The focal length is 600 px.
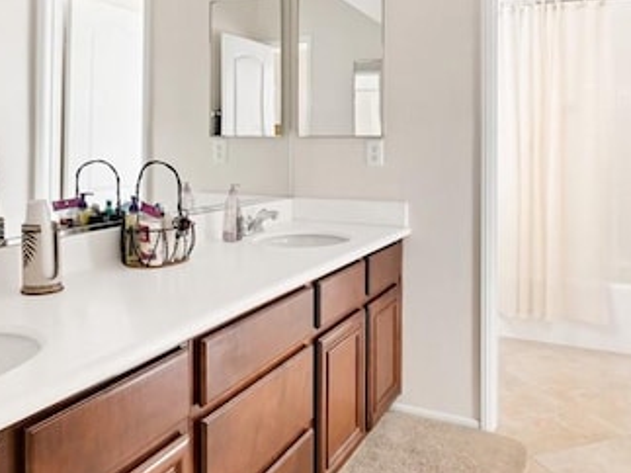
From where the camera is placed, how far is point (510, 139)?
3.78 m

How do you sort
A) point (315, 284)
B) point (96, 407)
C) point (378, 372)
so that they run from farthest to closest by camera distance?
point (378, 372), point (315, 284), point (96, 407)

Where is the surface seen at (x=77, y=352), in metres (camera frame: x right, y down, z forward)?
(-0.39, 0.19, 1.00)

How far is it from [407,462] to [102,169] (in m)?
1.49

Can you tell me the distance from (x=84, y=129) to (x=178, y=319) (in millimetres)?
763

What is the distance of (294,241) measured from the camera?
246 centimetres

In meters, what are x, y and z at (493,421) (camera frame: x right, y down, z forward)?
(0.73, 0.75, 2.53)

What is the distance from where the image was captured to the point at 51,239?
140 centimetres

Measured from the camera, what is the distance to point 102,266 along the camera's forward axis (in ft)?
5.61

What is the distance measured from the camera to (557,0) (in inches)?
141

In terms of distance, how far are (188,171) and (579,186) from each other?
8.58ft

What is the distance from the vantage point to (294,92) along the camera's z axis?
2.72m

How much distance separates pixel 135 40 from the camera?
184 centimetres

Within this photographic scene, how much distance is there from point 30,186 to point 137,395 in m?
0.72

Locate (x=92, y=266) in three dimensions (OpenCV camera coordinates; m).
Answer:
(-0.62, 0.08, 1.69)

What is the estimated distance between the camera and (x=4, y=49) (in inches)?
55.9

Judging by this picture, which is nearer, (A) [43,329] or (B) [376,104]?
(A) [43,329]

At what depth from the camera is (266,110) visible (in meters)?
2.62

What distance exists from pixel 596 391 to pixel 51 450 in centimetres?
273

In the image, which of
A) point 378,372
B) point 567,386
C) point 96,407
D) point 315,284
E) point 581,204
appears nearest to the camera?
point 96,407

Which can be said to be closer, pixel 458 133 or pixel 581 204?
pixel 458 133

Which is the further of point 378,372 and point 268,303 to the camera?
point 378,372

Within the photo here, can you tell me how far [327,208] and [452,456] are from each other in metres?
1.11
